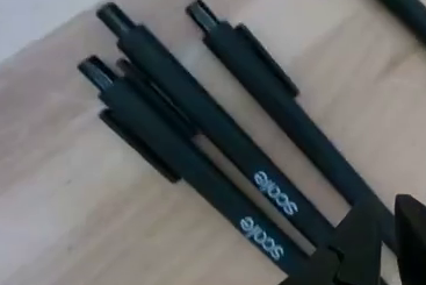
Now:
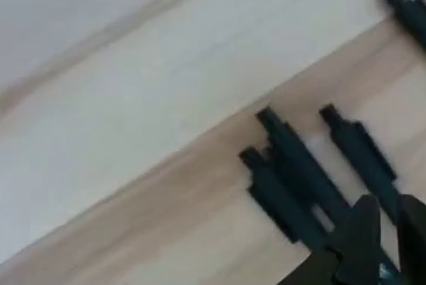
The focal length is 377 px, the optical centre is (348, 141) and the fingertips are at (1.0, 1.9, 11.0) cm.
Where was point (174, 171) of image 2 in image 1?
out of view
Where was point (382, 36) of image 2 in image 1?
out of view
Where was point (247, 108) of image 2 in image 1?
[88, 11]
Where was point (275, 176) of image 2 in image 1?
[139, 98]
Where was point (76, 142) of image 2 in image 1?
out of view
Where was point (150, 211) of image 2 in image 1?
out of view
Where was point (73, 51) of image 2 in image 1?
out of view
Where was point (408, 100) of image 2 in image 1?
[300, 0]
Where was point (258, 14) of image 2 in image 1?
out of view
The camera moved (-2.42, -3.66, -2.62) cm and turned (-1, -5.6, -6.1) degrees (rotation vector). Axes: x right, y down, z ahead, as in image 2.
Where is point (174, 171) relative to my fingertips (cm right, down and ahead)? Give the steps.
Match in image 1: out of view, so can't triangulate
Depth ≈ 14.3 cm
Right of the camera = (x − centre x) × depth ÷ focal length = (174 − 348) × 14.3 ÷ 377 = -6.6 cm
Down from the camera = (y − centre y) × depth ÷ focal length = (171 − 141) × 14.3 ÷ 377 = 1.1 cm
From the fingertips = (right, down, depth) − fingertips = (-6.6, 1.1, 14.3) − (1.0, 1.9, 11.0) = (-7.6, -0.8, 3.3) cm
Between the fingers? no
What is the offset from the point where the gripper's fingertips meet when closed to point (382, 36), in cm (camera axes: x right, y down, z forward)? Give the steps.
Match in image 1: out of view, so can't triangulate
Depth ≈ 15.5 cm
Right of the camera = (x − centre x) × depth ÷ focal length = (382 − 348) × 15.5 ÷ 377 = 1.4 cm
Down from the camera = (y − centre y) × depth ÷ focal length = (36 − 141) × 15.5 ÷ 377 = -4.3 cm
From the fingertips = (right, down, depth) − fingertips = (1.4, -4.3, 15.5) − (1.0, 1.9, 11.0) = (0.4, -6.2, 4.5) cm
Between the fingers? no
